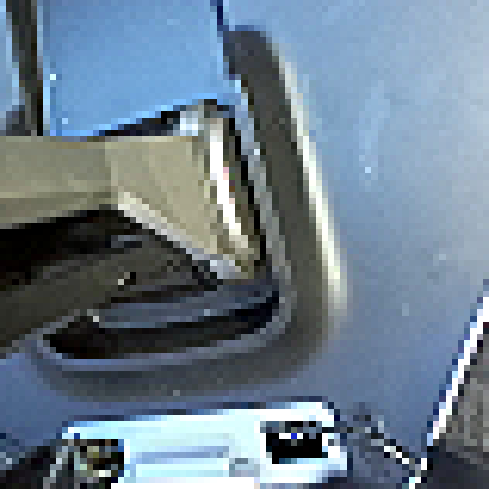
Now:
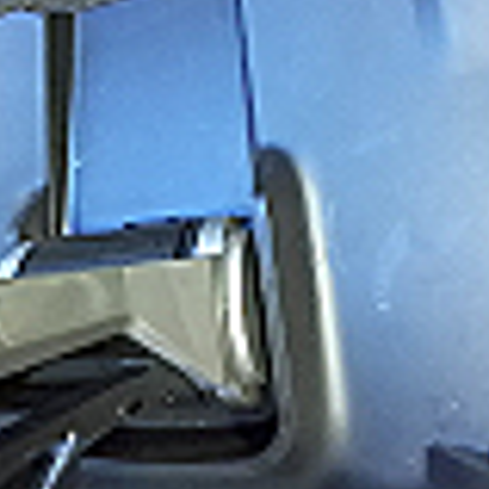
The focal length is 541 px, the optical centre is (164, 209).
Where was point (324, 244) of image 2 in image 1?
[305, 118]
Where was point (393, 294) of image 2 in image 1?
[376, 155]
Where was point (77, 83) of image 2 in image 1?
out of view
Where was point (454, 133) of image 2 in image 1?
out of view
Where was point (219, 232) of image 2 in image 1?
[198, 115]
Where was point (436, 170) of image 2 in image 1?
[408, 25]
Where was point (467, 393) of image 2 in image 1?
[456, 239]
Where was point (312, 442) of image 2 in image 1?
[312, 310]
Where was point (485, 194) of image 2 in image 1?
[460, 43]
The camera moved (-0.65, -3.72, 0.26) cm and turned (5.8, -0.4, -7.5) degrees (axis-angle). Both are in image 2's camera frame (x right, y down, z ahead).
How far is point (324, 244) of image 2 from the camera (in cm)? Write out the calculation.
Same point in image 1: (305, 118)
Lens distortion: small
With the camera's turn undone = (305, 118) rotated by (-5.8, 0.4, 7.5) degrees = (315, 192)
Parallax in y = 192 - 244 = -52 px
Pixels from centre = 192 - 209 = -17 px
Depth = (focal length * move down - pixels from centre * move ahead) / parallax = (541 * (-3.72) - (-17) * 0.26) / (-52) = (-2012.52 - (-4.42)) / (-52) = -2008.1 / (-52) = 38.6 cm
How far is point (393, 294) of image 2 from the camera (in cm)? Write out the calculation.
Same point in image 1: (376, 155)
Lens distortion: small
With the camera's turn undone = (376, 155) rotated by (-5.8, 0.4, 7.5) degrees = (382, 238)
Parallax in y = 238 - 294 = -56 px
Pixels from centre = 238 - 209 = 29 px
Depth = (focal length * move down - pixels from centre * move ahead) / parallax = (541 * (-3.72) - 29 * 0.26) / (-56) = (-2012.52 - 7.54) / (-56) = -2020.06 / (-56) = 36.1 cm
